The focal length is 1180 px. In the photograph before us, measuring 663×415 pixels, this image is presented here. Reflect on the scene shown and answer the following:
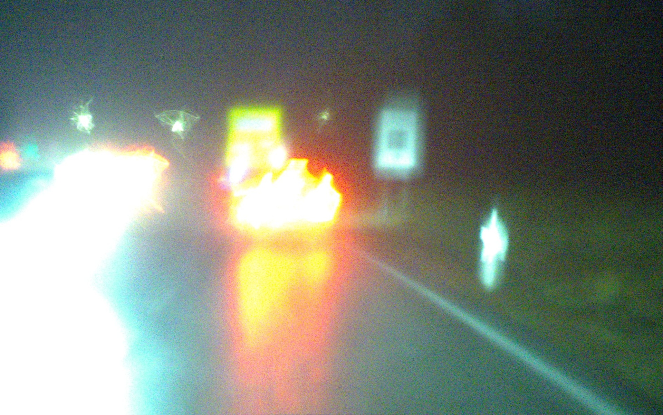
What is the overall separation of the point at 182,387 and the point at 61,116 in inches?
2425

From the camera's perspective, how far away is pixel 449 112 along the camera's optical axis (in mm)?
35859

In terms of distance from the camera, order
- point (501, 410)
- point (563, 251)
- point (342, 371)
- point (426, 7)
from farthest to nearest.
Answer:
1. point (426, 7)
2. point (563, 251)
3. point (342, 371)
4. point (501, 410)

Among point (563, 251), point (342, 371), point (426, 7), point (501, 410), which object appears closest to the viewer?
point (501, 410)

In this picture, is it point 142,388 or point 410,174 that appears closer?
point 142,388

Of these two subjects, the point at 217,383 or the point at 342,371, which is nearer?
the point at 217,383

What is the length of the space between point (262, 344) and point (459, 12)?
84.1 feet

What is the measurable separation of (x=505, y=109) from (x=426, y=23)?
3.53 meters

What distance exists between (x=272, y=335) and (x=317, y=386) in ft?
9.76

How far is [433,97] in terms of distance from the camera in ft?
118

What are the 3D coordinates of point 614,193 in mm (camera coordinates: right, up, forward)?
(6588, 235, 27314)

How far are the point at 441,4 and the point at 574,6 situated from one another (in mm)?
8108

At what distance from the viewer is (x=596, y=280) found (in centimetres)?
1765

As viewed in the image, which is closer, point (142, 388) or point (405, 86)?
point (142, 388)

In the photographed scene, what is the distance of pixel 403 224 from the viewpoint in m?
36.0

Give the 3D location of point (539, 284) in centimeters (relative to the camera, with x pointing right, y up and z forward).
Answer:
(327, -124, 1837)

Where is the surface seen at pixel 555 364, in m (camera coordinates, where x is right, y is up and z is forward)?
(1.88, -1.33, 9.88)

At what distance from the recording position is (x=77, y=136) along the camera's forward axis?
68721 millimetres

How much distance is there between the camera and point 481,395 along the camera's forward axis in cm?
843

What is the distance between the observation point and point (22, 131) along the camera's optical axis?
2673 inches

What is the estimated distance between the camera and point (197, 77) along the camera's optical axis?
7980cm

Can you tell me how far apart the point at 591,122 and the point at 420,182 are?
683cm

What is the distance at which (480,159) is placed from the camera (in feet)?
118
